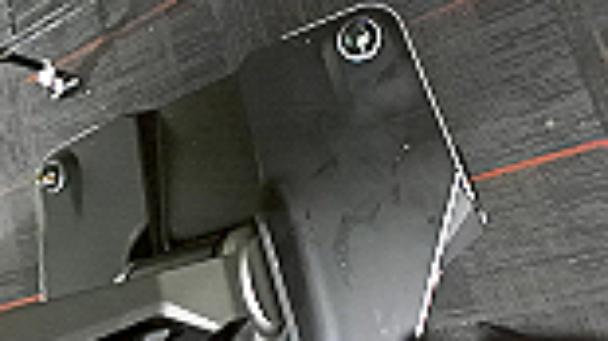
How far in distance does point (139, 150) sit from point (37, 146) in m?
0.702

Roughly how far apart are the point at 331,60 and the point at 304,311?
0.312 metres

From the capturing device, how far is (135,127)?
541 millimetres

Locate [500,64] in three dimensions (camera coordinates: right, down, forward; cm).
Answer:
(37.2, -20.1, 64.7)

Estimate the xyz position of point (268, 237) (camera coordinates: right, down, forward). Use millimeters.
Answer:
(-45, 84, 432)

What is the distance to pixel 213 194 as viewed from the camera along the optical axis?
0.505 metres

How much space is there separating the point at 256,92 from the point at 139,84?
0.576m

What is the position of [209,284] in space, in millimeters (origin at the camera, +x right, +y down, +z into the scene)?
(-89, 108, 324)

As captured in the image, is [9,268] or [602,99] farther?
[9,268]

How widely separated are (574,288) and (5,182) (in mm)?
1453

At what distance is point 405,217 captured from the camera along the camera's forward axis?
38.6 cm

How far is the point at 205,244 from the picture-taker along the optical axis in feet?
1.330

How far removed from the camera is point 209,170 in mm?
516

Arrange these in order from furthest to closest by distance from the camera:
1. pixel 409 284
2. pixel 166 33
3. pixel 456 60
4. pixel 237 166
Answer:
1. pixel 166 33
2. pixel 456 60
3. pixel 237 166
4. pixel 409 284

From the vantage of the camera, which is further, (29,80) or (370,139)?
(29,80)

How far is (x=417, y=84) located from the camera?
39.5 centimetres

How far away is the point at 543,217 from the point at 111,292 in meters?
0.687

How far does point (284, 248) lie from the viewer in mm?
429

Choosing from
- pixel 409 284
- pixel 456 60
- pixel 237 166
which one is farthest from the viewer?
pixel 456 60

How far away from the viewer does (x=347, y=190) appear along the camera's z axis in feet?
1.342

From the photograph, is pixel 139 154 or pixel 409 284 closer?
pixel 409 284

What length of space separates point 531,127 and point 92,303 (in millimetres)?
710

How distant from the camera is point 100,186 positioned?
52.8 centimetres
